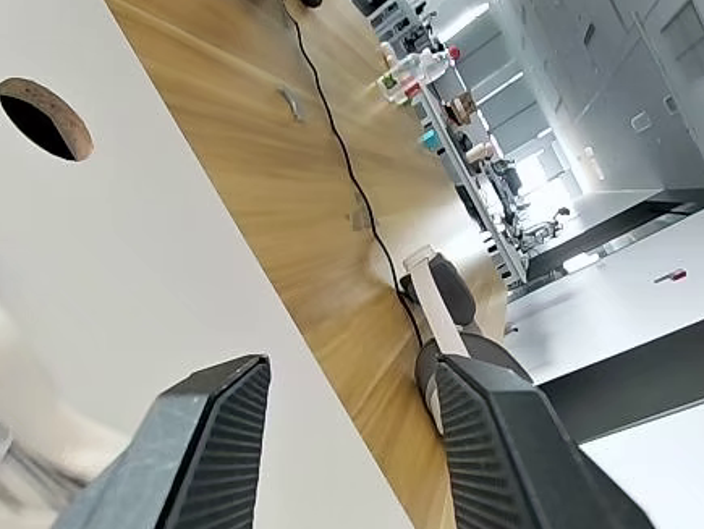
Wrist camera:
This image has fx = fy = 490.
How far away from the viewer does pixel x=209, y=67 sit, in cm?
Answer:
About 49.0 cm from the camera.
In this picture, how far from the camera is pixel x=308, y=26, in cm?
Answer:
Somewhere near 90.2 cm.
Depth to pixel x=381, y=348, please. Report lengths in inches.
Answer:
20.1 in from the camera.
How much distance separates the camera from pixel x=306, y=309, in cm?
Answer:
Roughly 41.8 cm.
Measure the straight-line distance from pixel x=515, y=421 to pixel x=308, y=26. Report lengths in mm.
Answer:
That's roughly 938 mm.
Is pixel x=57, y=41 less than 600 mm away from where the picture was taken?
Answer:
Yes.
